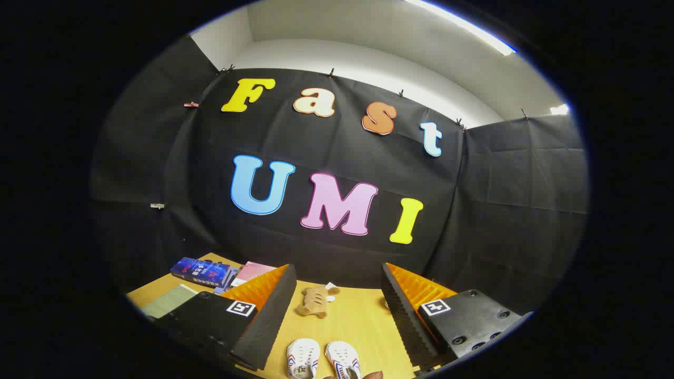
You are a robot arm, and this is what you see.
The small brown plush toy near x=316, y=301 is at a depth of 54.3cm.
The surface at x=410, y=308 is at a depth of 7.3cm.
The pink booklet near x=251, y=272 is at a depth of 59.4cm.
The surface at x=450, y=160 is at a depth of 98.6cm.
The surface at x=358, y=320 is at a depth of 50.7cm.
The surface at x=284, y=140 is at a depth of 84.3cm.
